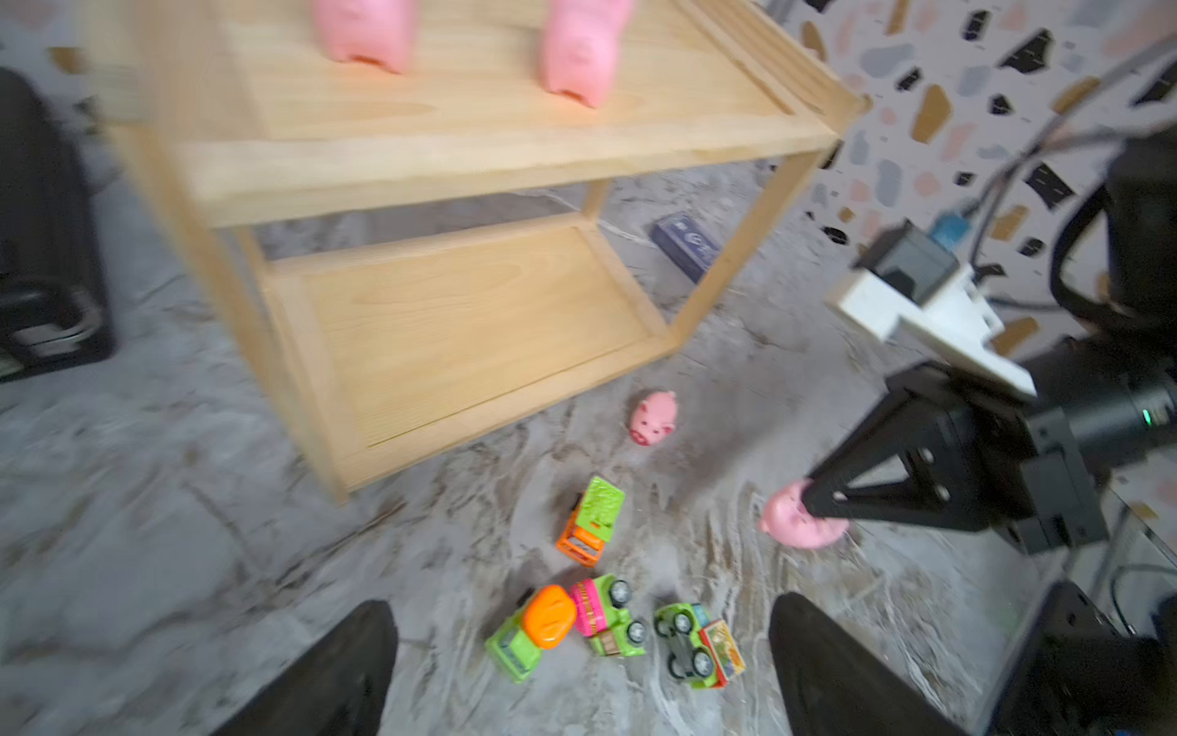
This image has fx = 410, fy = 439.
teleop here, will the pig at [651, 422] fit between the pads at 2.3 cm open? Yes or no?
No
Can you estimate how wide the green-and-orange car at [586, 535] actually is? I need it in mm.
30 mm
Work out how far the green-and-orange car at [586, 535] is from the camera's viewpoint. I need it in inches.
10.6 in
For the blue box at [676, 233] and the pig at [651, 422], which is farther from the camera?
The blue box
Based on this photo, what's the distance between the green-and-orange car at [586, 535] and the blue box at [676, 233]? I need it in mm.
348 mm
